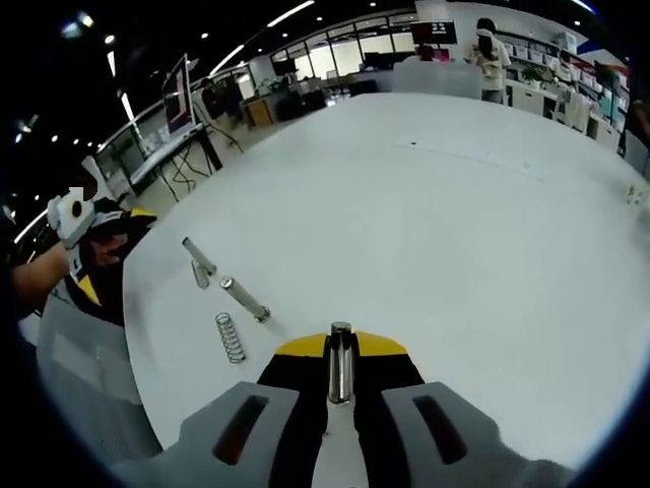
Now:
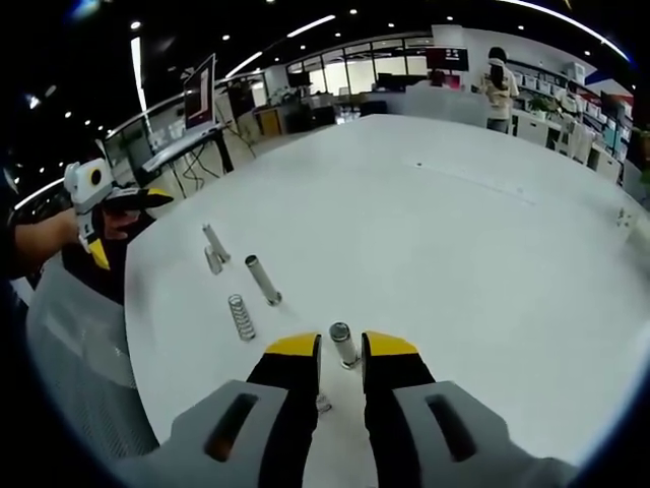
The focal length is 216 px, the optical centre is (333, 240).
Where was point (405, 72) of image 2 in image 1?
[392, 50]
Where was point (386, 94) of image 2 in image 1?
[375, 72]
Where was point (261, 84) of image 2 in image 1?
[247, 77]
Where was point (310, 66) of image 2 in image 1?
[294, 53]
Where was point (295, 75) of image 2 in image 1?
[280, 64]
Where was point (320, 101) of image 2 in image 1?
[308, 86]
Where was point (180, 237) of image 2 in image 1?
[170, 248]
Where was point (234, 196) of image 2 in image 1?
[221, 198]
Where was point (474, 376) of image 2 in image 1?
[482, 393]
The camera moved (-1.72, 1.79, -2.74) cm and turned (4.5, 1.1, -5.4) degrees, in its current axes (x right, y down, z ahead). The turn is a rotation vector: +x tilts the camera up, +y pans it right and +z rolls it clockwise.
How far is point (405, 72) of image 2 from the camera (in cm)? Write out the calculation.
In image 1: (392, 50)
Lens distortion: too large to triangulate
Estimated depth: about 362.4 cm
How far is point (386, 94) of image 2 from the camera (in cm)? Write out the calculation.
In image 1: (375, 72)
Lens distortion: too large to triangulate
Estimated depth: about 371.4 cm
